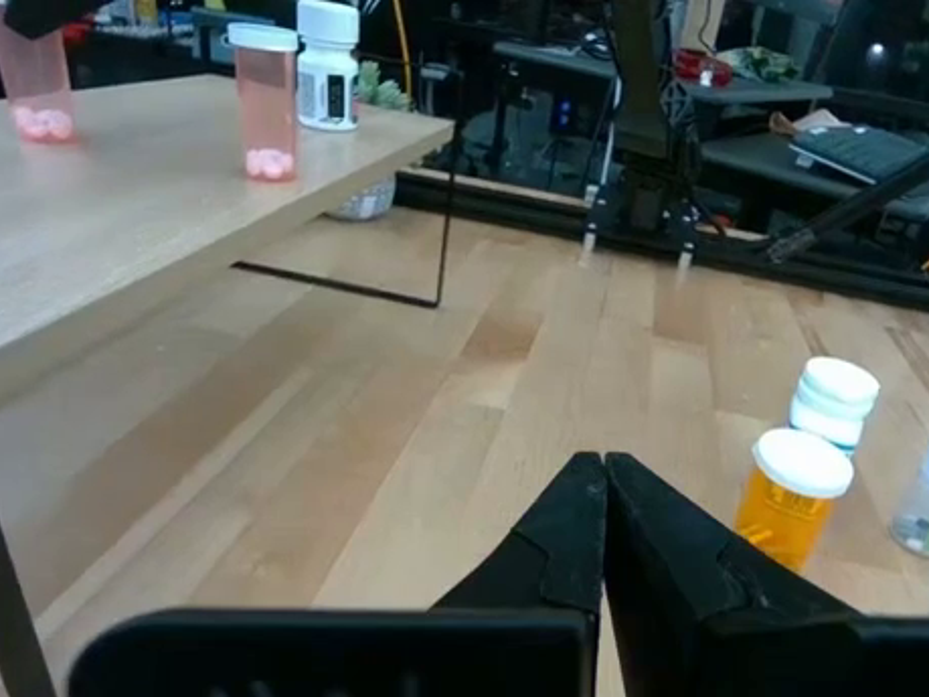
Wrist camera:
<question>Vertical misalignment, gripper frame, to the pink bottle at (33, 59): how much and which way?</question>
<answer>up 88 millimetres</answer>
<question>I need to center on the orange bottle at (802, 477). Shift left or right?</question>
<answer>right</answer>
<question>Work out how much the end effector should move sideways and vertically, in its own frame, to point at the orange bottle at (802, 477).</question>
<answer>right 112 millimetres; down 97 millimetres</answer>
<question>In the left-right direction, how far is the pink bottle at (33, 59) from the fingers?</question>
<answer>left 241 millimetres</answer>
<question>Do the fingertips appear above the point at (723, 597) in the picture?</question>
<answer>yes</answer>
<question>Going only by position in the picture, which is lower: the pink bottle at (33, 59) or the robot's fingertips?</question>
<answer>the robot's fingertips</answer>
